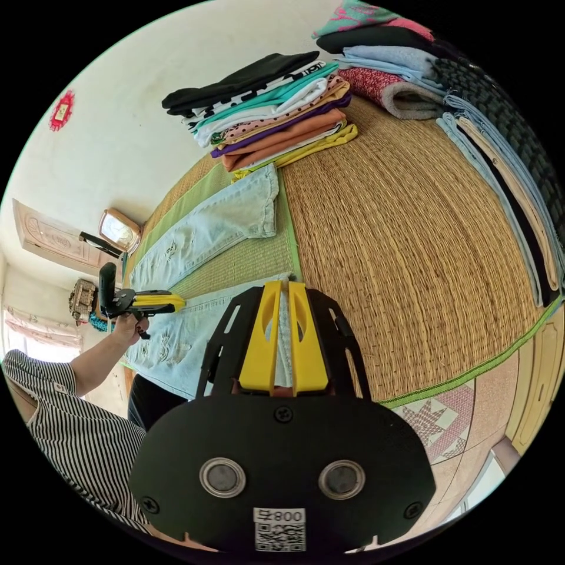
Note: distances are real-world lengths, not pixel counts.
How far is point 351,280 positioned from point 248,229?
20.4cm

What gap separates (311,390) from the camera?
0.058 m

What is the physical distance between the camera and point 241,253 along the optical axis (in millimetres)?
321

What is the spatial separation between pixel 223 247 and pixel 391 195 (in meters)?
0.338

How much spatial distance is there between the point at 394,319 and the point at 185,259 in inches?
19.90

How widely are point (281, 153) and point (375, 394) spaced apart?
1.549ft

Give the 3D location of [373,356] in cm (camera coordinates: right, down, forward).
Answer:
(10.6, 8.3, 17.0)

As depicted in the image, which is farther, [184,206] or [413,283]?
[184,206]

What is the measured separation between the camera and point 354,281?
0.206 meters

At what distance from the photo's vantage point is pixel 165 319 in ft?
1.389

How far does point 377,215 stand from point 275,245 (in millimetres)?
176

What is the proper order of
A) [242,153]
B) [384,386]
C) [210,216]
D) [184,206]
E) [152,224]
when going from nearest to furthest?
[384,386] < [242,153] < [210,216] < [184,206] < [152,224]

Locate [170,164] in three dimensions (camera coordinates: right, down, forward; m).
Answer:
(-0.627, -0.667, 0.618)

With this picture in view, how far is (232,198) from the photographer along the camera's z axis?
1.253ft

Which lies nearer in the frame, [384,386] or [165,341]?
[384,386]

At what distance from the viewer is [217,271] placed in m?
0.345

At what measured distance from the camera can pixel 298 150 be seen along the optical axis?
0.983ft

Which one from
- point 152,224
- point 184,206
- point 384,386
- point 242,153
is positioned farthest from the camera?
point 152,224

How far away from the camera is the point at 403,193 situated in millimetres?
193

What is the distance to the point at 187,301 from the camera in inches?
14.79

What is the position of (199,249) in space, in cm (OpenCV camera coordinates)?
(-23.1, -10.0, 40.2)

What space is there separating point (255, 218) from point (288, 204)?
0.070m
